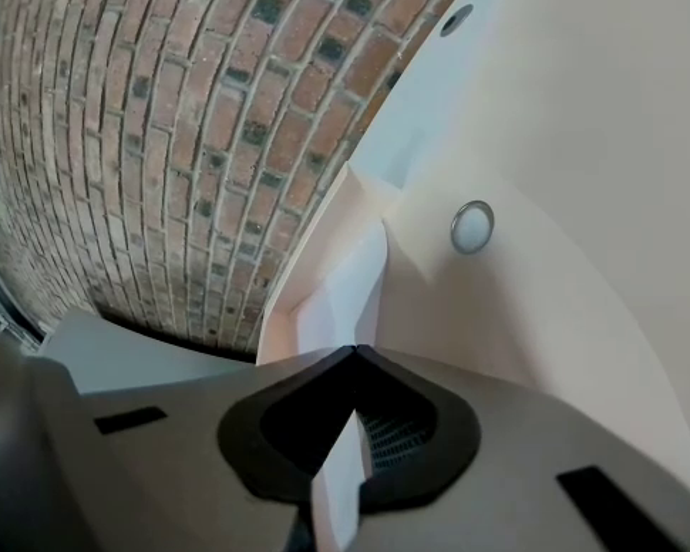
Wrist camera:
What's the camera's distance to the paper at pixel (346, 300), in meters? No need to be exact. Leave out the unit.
0.21
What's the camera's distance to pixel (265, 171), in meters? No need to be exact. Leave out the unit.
0.36
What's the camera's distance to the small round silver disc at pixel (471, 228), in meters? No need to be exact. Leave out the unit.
0.10
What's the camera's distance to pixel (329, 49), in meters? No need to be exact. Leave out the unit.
0.21
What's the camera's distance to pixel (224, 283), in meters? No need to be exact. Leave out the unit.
0.57
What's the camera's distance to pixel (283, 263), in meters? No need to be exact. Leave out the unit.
0.54
